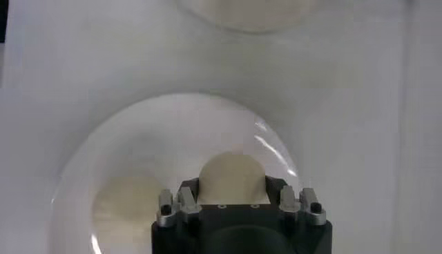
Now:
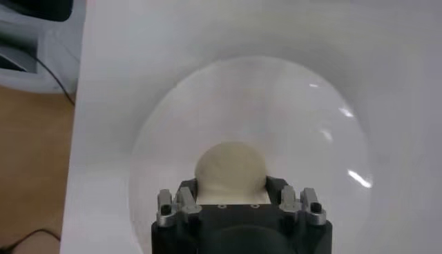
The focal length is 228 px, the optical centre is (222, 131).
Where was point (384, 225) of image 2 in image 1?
hidden
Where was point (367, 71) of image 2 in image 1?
[300, 98]
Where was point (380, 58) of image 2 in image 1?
[312, 85]
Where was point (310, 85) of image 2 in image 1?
[239, 117]
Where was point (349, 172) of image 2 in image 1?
hidden
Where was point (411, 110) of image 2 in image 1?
[345, 132]
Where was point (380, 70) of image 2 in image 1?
[312, 96]
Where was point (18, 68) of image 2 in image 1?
out of view
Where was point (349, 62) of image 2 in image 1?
[282, 90]
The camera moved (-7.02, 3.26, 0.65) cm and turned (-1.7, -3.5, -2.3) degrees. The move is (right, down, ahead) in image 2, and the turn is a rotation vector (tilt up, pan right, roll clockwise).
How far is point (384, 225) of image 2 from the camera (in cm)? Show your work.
Match in image 1: hidden, so can't triangulate
Depth: about 34.3 cm
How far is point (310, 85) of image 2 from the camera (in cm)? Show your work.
Match in image 1: (239, 117)
Lens distortion: small
Without the rotation = (239, 117) rotated by (1.7, 3.5, 2.3) degrees = (254, 111)
Parallax in x = 254 - 310 = -56 px
Pixels from centre = 254 - 222 = 32 px
Depth = (focal length * move right - pixels from centre * move ahead) / parallax = (228 * (-7.02) - 32 * 0.65) / (-56) = (-1600.56 - 20.8) / (-56) = -1621.36 / (-56) = 29.0 cm
